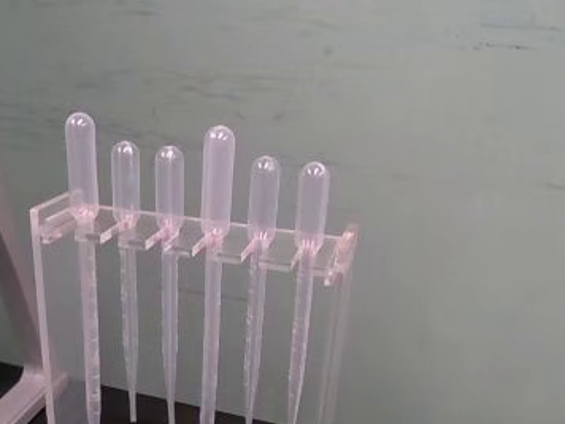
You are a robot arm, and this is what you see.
How much distance separates the camera from the spot at pixel column 527, row 361? Use cm. Answer in JSON.
Answer: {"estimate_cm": 72.0}
Which of the spot at pixel column 111, row 19 or the spot at pixel column 126, row 167 is the shorter distance from the camera? Answer in JSON.
Answer: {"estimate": "spot at pixel column 126, row 167"}
What is the true 3D distance from the spot at pixel column 361, row 50 to the spot at pixel column 48, row 234? Use cm. Answer in JSON.
Answer: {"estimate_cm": 44.3}
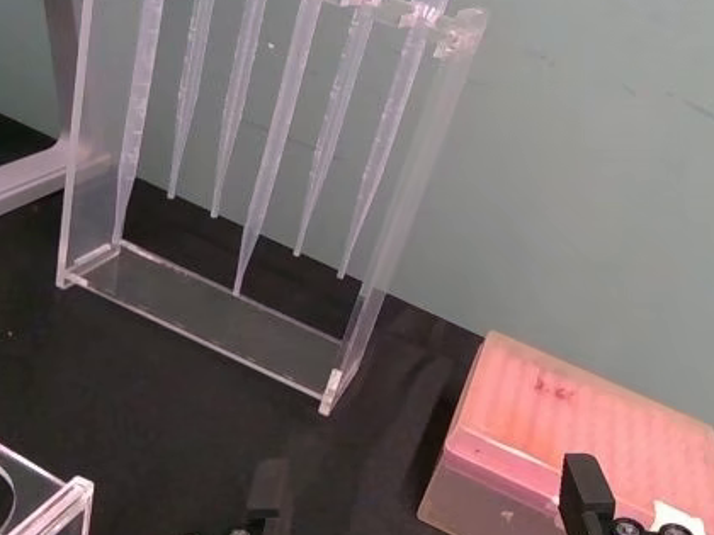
How much distance separates the camera from the spot at pixel column 204, row 185? Use cm. Answer in JSON.
Answer: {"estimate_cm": 81.3}
Which of the spot at pixel column 162, row 48 or the spot at pixel column 680, row 445 is the shorter distance from the camera? Answer in JSON.
Answer: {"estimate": "spot at pixel column 680, row 445"}
What is the true 3D distance from the spot at pixel column 381, row 274 to the spot at pixel column 680, row 445? Use cm. Answer in JSON.
Answer: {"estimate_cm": 15.2}
